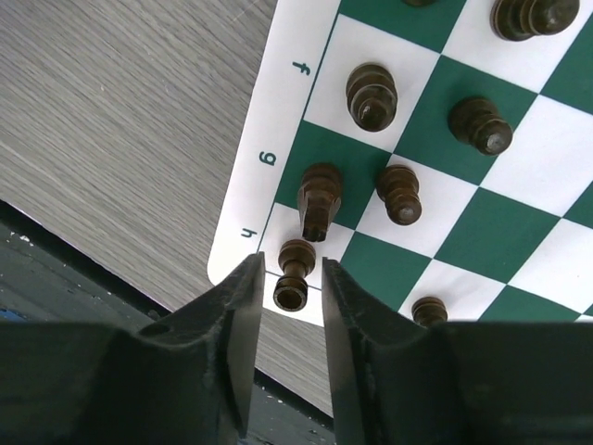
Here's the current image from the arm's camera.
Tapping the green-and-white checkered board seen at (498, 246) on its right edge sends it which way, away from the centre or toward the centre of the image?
toward the centre
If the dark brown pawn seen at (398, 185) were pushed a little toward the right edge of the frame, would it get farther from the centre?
yes
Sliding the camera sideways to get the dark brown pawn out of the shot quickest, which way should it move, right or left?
left
